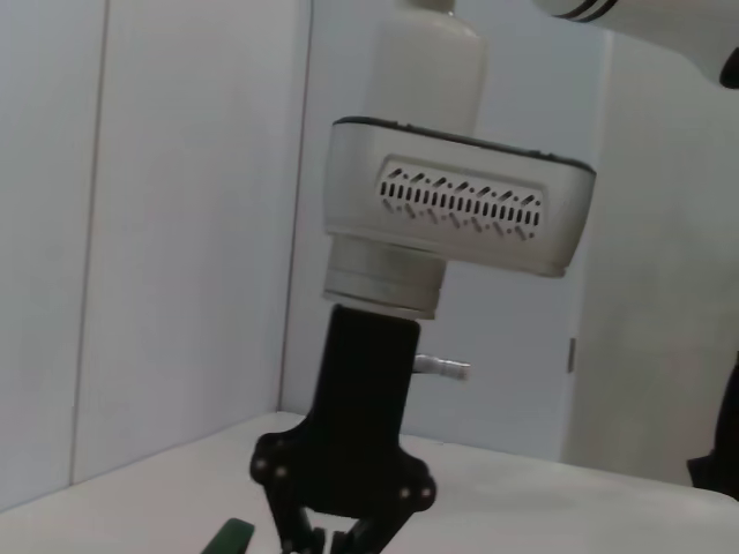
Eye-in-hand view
If I'm looking through this camera, how far away is the spot seen at (x=229, y=538)? Report lengths in centimeters.
about 36.2 cm
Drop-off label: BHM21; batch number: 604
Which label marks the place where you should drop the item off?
BHM21
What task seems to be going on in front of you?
A robot arm with a black gripper seems to be reaching down toward the white surface, perhaps to handle a dark green object.
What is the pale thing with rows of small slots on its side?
It is the vented housing on a robot arm, near its wrist.
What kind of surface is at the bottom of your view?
A plain white tabletop
